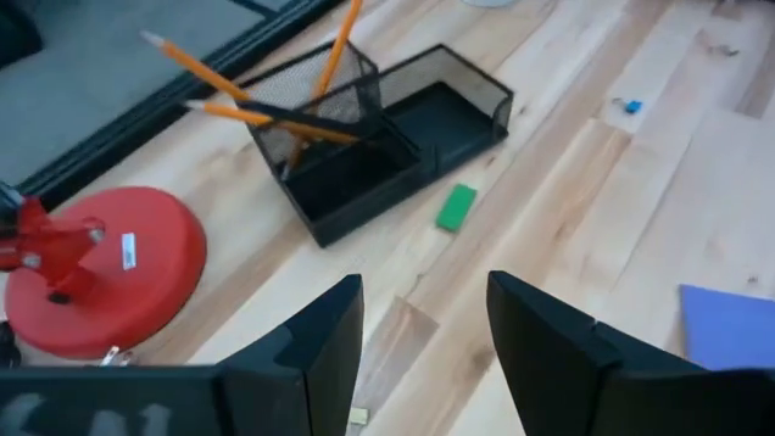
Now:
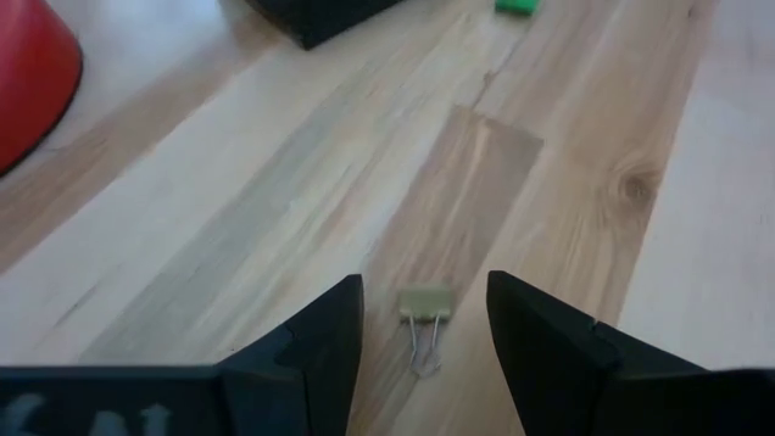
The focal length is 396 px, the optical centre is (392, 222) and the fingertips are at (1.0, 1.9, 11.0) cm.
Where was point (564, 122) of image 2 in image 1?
[454, 313]
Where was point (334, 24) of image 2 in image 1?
[339, 234]
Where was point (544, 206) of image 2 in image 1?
[427, 367]
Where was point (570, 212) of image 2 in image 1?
[439, 373]
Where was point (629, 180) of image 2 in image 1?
[476, 356]
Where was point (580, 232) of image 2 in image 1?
[441, 385]
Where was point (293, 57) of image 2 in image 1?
[315, 252]
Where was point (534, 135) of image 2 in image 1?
[435, 321]
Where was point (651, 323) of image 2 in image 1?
out of view
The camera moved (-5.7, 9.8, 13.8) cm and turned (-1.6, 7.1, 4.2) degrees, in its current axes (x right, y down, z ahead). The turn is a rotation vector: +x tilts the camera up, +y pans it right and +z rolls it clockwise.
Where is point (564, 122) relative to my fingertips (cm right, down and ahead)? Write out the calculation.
Match in image 1: (454, 313)
Lens distortion: small
Without the rotation = (454, 313) rotated by (1.6, -7.1, -4.2) degrees = (410, 297)
Disparity in y = 297 - 122 = 175 px
Pixels from centre = 297 - 222 = 75 px
Depth = (focal length * move down - pixels from centre * move ahead) / disparity = (396 * 9.8 - 75 * 13.8) / 175 = (3880.8 - 1035) / 175 = 2845.8 / 175 = 16.3 cm
Right of the camera = (x - centre x) * depth / focal length = (564 - 392) * 16.3 / 396 = 7.1 cm
Down from the camera = (y - centre y) * depth / focal length = (122 - 222) * 16.3 / 396 = -4.1 cm
From the fingertips = (right, down, depth) - fingertips = (7.1, -4.1, 16.3) - (1.0, 1.9, 11.0) = (6.1, -6.0, 5.3) cm
Is that point where the fingertips would close? no
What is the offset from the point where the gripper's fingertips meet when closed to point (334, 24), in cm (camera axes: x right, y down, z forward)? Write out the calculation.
Match in image 1: (339, 234)
Lens distortion: small
Without the rotation = (339, 234) rotated by (1.6, -7.1, -4.2) degrees = (289, 229)
Disparity in y = 229 - 24 = 205 px
Pixels from centre = 229 - 222 = 7 px
Depth = (focal length * move down - pixels from centre * move ahead) / disparity = (396 * 9.8 - 7 * 13.8) / 205 = (3880.8 - 96.6) / 205 = 3784.2 / 205 = 18.5 cm
Right of the camera = (x - centre x) * depth / focal length = (334 - 392) * 18.5 / 396 = -2.7 cm
Down from the camera = (y - centre y) * depth / focal length = (24 - 222) * 18.5 / 396 = -9.2 cm
From the fingertips = (right, down, depth) - fingertips = (-2.7, -9.2, 18.5) - (1.0, 1.9, 11.0) = (-3.7, -11.1, 7.5) cm
Is that point where the fingertips would close? no
